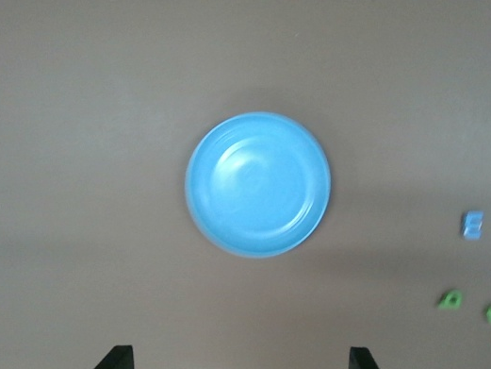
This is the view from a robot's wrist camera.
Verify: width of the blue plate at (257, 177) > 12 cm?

Yes

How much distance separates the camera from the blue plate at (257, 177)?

Around 52.7 cm

